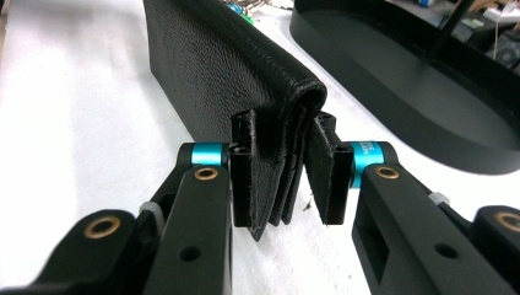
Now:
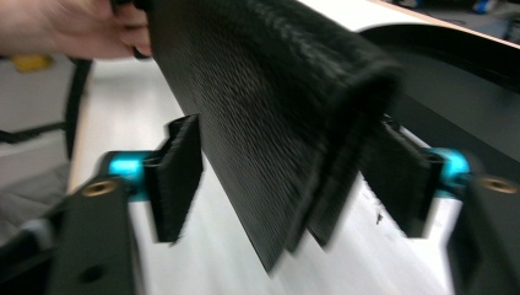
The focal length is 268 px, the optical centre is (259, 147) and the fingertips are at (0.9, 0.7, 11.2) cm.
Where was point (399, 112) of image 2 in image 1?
[336, 66]
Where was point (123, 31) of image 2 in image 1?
out of view
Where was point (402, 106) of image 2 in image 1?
[339, 60]
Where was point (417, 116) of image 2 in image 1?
[351, 70]
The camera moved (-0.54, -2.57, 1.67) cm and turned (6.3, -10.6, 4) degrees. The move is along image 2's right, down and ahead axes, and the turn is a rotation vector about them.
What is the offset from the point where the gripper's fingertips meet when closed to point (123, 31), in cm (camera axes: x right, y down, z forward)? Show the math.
Match in image 1: out of view, so can't triangulate
Estimated depth ≈ 25.0 cm
Right of the camera ≈ -12.9 cm
Down from the camera ≈ -10.9 cm
Offset = (right, down, depth) - fingertips = (-12.9, -10.9, 25.0) - (0.9, 0.7, 11.2) = (-13.8, -11.6, 13.8) cm
Between the fingers? no
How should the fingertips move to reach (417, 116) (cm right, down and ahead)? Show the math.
Match in image 1: (351, 70)
Lens distortion: small
Without the rotation = (351, 70) rotated by (-6.3, 10.6, -4) degrees = (402, 88)
Disparity in y = 88 - 116 = -28 px
Pixels from centre = 88 - 147 = -59 px
Depth = (focal length × move down - pixels from centre × move ahead) / disparity = (268 × (-2.57) - (-59) × 1.67) / (-28) = (-688.76 - (-98.53)) / (-28) = -590.23 / (-28) = 21.1 cm
Right of the camera ≈ 12.6 cm
Down from the camera ≈ -2.5 cm
Offset = (right, down, depth) - fingertips = (12.6, -2.5, 21.1) - (0.9, 0.7, 11.2) = (11.7, -3.2, 9.9) cm
Between the fingers? no
